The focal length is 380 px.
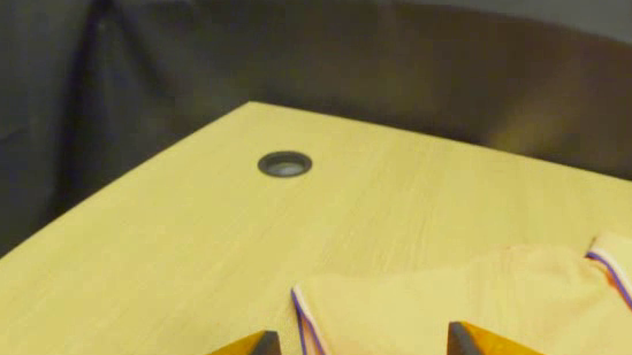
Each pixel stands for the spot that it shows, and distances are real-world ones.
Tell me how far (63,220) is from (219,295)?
0.565ft

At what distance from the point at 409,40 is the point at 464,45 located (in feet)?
0.23

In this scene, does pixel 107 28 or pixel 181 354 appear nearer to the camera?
pixel 181 354

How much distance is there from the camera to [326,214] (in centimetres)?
29.1

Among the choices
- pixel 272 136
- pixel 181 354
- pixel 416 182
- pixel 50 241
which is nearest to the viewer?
pixel 181 354

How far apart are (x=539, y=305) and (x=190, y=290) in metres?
0.22

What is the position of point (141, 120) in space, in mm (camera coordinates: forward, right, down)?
(689, -363, -130)

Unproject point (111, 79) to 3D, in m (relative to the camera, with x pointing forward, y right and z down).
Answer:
(0.638, -0.420, -0.217)

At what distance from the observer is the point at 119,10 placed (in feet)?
1.79

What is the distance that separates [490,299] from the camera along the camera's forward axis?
0.20 metres

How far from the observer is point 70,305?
192mm

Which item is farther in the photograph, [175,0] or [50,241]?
[175,0]

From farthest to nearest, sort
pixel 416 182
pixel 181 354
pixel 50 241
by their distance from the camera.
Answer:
pixel 416 182 > pixel 50 241 > pixel 181 354

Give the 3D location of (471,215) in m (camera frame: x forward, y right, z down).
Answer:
(0.288, 0.129, 0.037)

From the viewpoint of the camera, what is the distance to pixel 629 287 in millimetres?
179

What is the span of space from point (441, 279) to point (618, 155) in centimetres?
36.6

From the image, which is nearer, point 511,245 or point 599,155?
point 511,245

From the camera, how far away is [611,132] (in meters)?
0.36

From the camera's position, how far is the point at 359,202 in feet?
1.00

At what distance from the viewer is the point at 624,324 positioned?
0.515 ft

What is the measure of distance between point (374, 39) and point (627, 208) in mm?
389

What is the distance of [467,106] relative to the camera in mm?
440

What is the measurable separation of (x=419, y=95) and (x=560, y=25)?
0.704 ft
